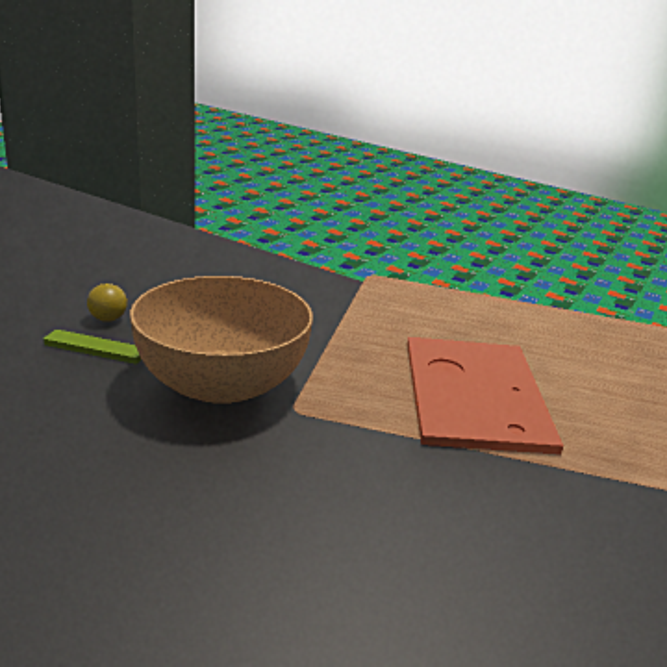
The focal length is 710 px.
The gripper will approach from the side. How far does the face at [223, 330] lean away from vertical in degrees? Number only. 40
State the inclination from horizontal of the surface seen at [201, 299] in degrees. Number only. 79
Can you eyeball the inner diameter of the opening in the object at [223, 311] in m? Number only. 0.168
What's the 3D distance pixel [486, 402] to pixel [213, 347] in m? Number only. 0.297
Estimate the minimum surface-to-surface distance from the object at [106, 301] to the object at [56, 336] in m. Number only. 0.036
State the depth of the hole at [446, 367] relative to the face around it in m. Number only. 0.004
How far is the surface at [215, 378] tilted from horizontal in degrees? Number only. 77
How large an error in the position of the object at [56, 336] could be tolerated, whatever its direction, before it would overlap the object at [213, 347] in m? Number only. 0.026
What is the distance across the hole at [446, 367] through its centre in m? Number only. 0.040
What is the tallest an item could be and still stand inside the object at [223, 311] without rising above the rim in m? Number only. 0.072
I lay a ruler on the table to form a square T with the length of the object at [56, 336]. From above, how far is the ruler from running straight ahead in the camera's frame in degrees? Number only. 15
